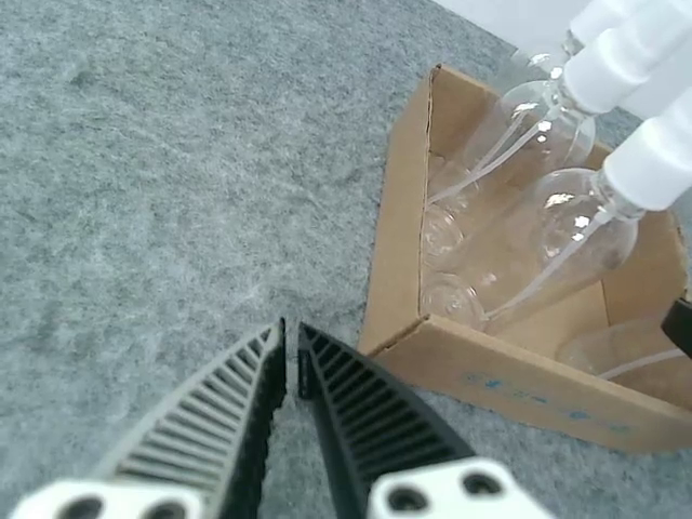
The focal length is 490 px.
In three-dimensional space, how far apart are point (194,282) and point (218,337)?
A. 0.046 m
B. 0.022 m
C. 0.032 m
B
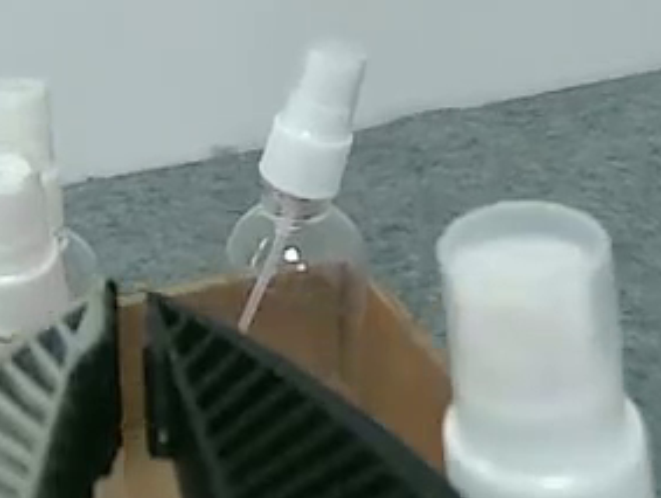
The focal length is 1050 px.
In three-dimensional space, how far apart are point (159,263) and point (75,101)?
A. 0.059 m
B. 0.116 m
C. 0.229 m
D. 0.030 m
B
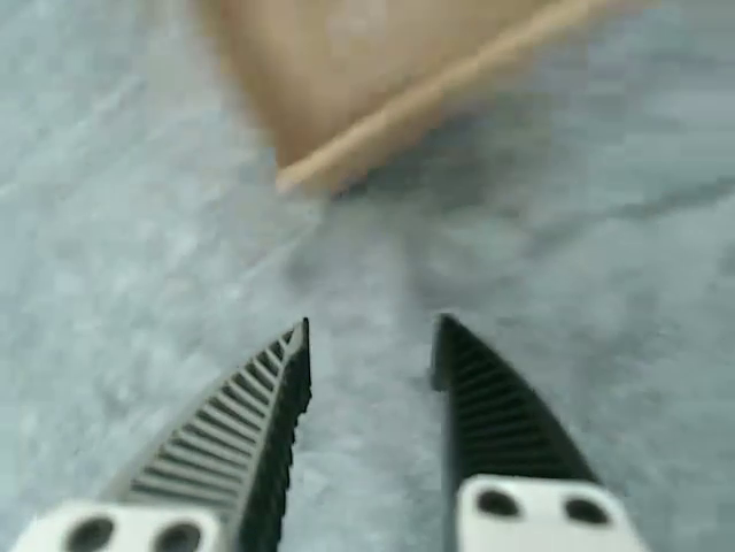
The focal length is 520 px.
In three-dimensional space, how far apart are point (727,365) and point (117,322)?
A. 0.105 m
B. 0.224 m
B
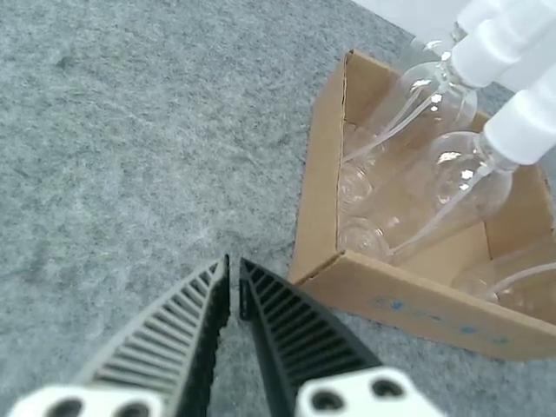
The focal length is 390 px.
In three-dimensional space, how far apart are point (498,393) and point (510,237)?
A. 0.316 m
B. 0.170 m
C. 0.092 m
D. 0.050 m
C
